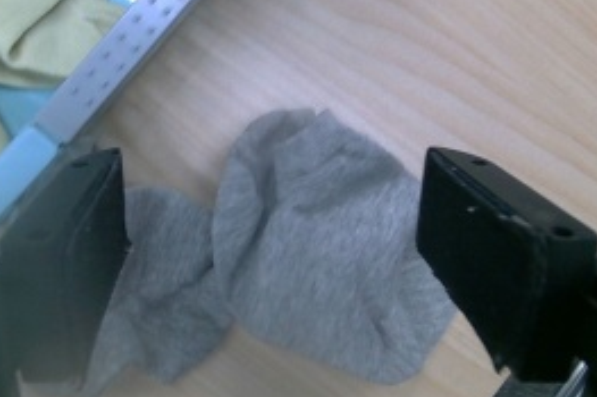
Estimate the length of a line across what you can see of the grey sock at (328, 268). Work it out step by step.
Physical span ≈ 8.7 cm
Opposite edges: (297, 349), (375, 146)
Span in the image = √((375 − 297)² + (349 − 146)²) = 217 px
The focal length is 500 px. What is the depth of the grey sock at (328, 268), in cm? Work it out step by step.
Distance = focal length × physical span ÷ span in the image = 500 × 8.7 ÷ 217 = 20.0 cm
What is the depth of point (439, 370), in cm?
20.7
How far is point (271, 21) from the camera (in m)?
0.209
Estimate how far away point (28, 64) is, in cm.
18.1
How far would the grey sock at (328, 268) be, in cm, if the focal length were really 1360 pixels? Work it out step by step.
Distance = focal length × physical span ÷ span in the image = 1360 × 8.7 ÷ 217 = 54.5 cm
